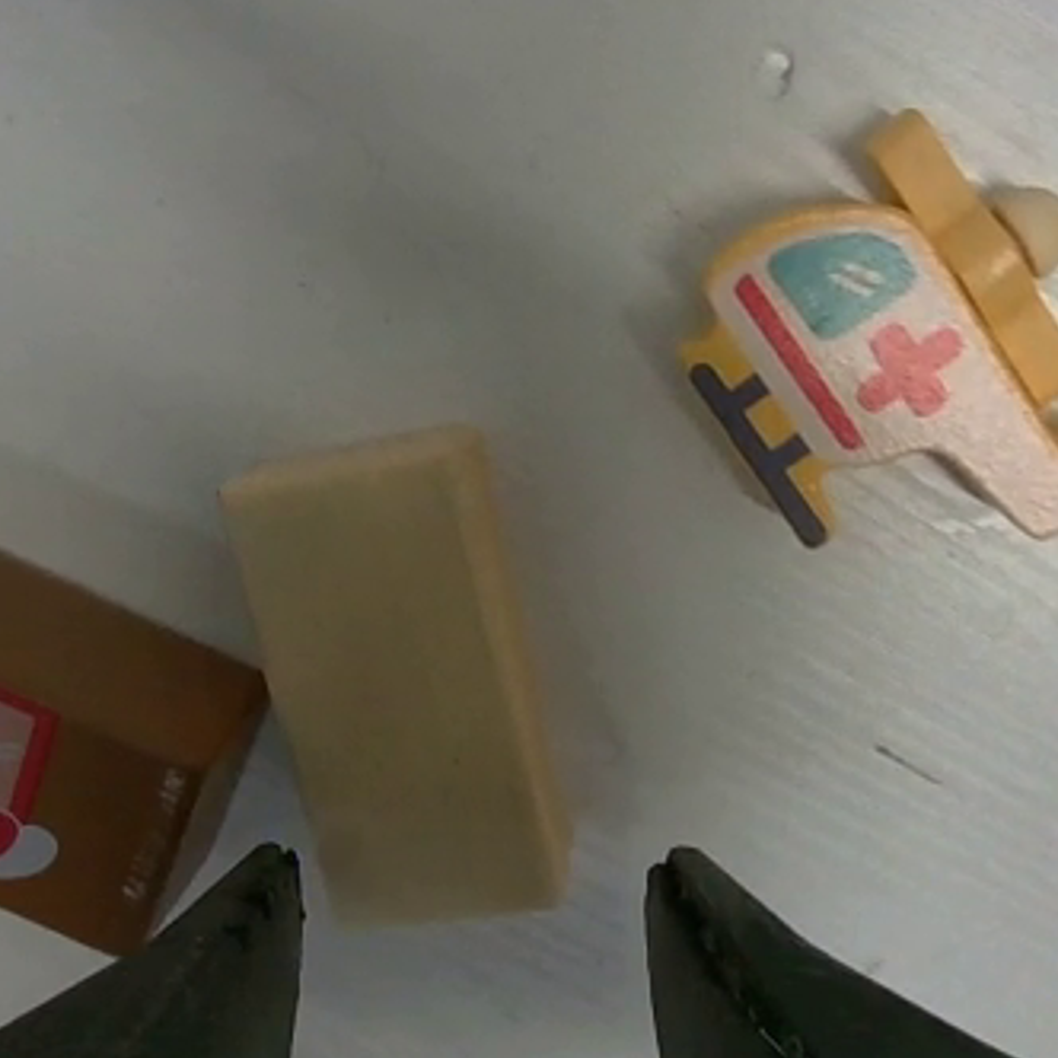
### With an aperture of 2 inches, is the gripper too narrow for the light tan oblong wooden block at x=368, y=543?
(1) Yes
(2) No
(2) No

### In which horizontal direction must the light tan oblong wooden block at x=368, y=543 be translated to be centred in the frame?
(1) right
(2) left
(1) right

